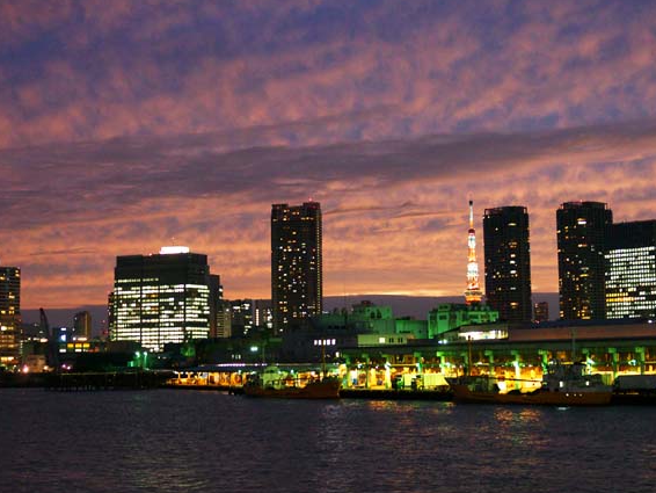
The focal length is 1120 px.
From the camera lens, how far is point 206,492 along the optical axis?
70.4 m

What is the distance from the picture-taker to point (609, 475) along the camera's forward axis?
75.9 m

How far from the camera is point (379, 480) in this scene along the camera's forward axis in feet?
245

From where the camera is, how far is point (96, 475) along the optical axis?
81.0 m

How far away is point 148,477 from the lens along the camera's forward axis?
7929cm

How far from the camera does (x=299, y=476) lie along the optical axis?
78.8 meters

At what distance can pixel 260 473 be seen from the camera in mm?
80802

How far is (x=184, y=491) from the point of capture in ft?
233

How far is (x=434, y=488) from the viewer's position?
230 ft
